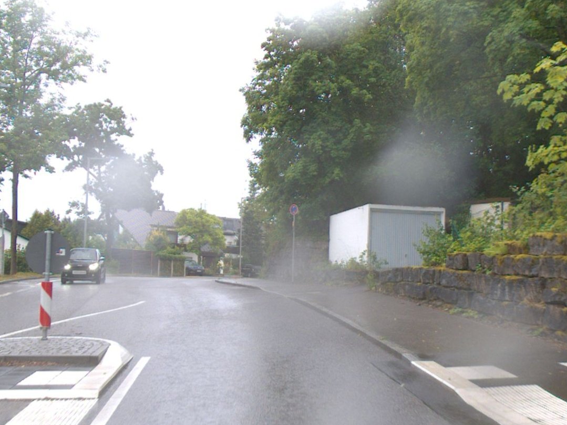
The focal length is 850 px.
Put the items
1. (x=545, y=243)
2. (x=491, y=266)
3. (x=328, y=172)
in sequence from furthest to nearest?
(x=328, y=172) > (x=491, y=266) > (x=545, y=243)

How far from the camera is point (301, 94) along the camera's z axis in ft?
120

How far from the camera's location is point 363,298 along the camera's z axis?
19874 millimetres

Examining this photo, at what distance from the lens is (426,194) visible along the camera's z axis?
36.4m

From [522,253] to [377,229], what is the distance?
16.4 meters

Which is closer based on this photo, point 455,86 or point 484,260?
point 484,260

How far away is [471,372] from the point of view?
9.05m

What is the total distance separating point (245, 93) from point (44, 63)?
12.4 metres

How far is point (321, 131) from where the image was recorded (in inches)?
1402

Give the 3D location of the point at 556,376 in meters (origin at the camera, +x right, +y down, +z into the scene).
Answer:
(2.83, 1.62, 8.62)

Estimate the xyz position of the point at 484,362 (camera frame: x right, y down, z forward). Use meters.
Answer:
(2.35, 1.67, 9.77)

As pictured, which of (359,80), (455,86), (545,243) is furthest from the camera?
(359,80)

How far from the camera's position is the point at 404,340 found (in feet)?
38.8

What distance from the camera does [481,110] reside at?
37.4 meters

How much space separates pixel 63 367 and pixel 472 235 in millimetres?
11682

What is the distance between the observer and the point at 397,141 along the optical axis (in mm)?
41452

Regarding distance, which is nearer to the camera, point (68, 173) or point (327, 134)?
point (68, 173)

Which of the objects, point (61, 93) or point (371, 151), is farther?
point (61, 93)

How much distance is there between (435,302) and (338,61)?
22.5 meters

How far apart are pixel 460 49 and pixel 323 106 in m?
13.4

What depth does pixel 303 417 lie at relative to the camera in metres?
7.24

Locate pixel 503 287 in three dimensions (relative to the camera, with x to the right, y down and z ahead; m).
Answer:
(4.01, 1.30, 15.24)

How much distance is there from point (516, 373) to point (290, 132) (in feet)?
97.7
